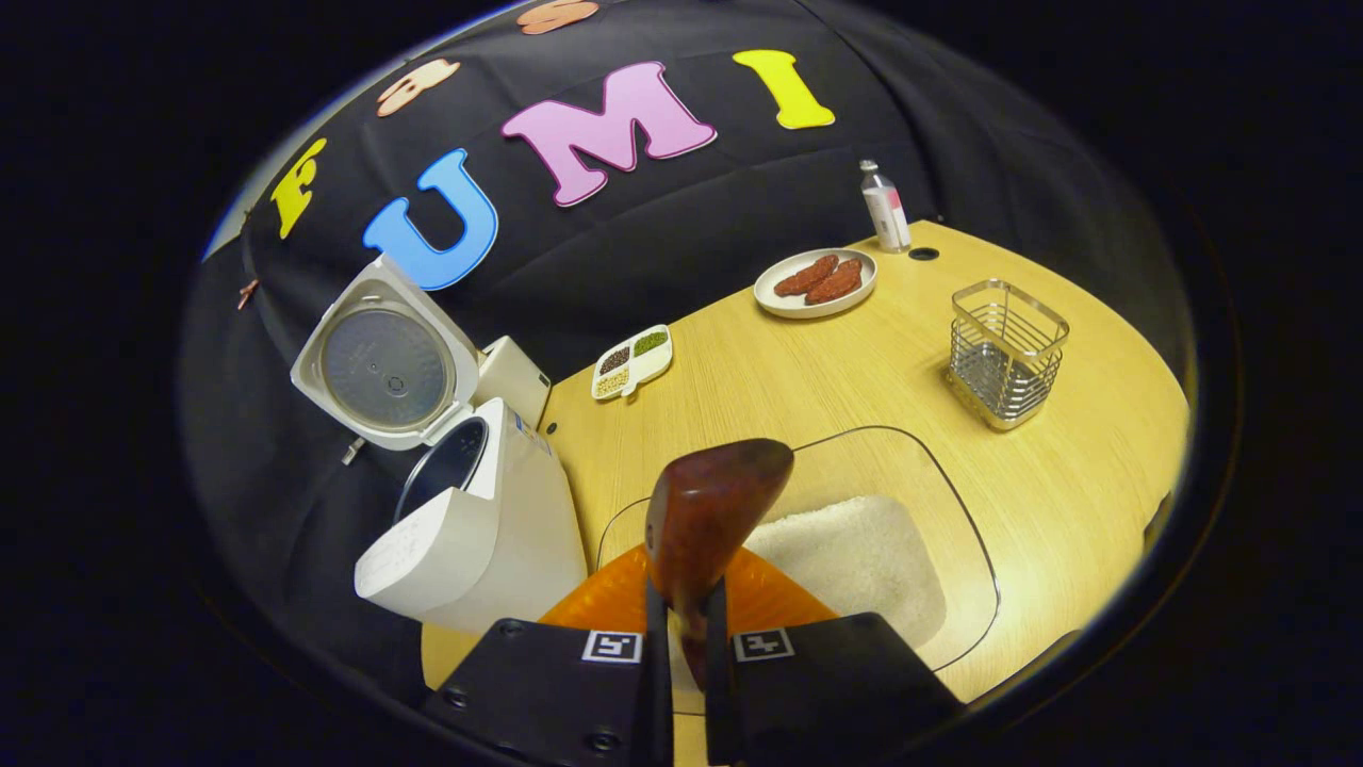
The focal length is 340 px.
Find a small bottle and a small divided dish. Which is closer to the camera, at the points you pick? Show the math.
Small bottle: pixel (877, 190), depth: about 39.6 cm
Small divided dish: pixel (636, 360), depth: about 57.1 cm
Depths: 39.6 < 57.1
Closer: small bottle
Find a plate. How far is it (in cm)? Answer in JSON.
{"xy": [783, 305], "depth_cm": 49.7}
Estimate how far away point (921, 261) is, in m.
0.425
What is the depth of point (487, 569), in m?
0.170
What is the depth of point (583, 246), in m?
0.606
